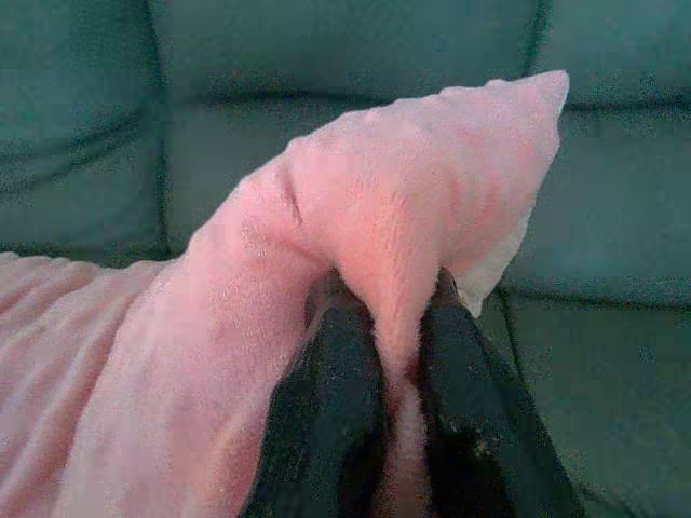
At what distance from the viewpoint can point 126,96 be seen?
56.4cm

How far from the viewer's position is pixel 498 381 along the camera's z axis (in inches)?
2.41

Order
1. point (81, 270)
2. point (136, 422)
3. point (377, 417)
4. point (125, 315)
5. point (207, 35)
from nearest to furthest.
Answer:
point (377, 417)
point (136, 422)
point (125, 315)
point (81, 270)
point (207, 35)

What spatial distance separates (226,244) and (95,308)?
75mm

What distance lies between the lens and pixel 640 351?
487 mm

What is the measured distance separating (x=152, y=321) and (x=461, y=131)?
3.72 inches

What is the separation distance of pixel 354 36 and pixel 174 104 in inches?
10.02

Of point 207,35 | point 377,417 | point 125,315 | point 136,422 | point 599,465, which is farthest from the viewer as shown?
point 207,35

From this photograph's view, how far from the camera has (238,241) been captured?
10.6 centimetres

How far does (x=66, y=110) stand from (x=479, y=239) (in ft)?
1.995

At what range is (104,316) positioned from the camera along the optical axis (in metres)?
0.143

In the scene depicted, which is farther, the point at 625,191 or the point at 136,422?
the point at 625,191

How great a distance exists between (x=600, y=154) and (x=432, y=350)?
54.0 centimetres

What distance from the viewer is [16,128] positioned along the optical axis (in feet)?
1.801

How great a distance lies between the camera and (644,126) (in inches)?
19.70

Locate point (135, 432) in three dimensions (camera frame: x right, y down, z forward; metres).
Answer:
(-0.046, 0.038, 0.094)

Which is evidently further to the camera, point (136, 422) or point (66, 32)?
point (66, 32)

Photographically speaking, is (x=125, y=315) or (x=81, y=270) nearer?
(x=125, y=315)

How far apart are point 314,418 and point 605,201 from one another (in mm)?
553

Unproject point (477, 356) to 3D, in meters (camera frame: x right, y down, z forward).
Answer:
(0.019, 0.015, 0.064)

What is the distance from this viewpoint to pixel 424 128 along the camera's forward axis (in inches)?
4.09

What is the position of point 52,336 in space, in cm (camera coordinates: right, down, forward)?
(-9.5, 2.6, 13.9)

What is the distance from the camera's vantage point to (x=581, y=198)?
513 mm
